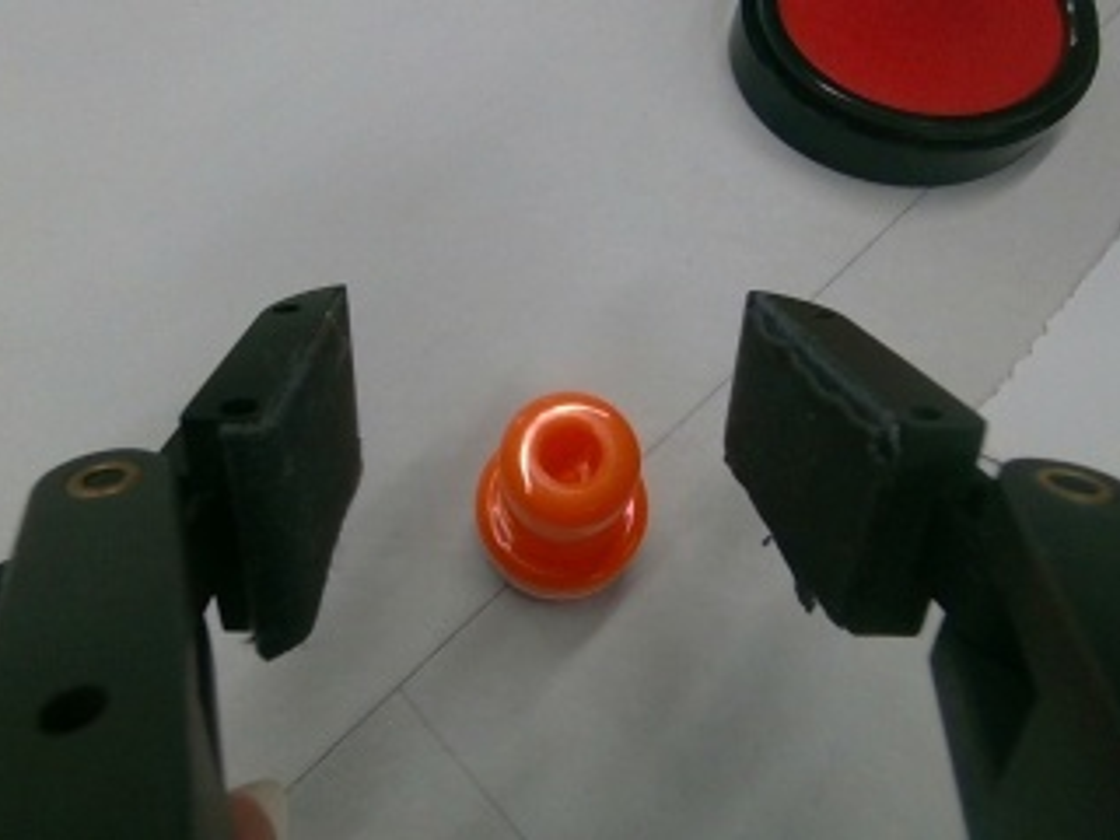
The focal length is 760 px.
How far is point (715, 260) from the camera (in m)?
0.145
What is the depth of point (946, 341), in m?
0.137
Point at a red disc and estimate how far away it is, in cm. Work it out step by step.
Position in the image: (929, 57)
Edges: (806, 57), (1062, 57)
Apparent size = 1062 - 806 = 256 px
Actual size ≈ 4.9 cm
Depth = focal length · actual size / apparent size = 760 · 4.9 / 256 = 14.5 cm
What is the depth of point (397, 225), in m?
0.149
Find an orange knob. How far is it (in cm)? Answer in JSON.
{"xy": [561, 498], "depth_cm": 9.3}
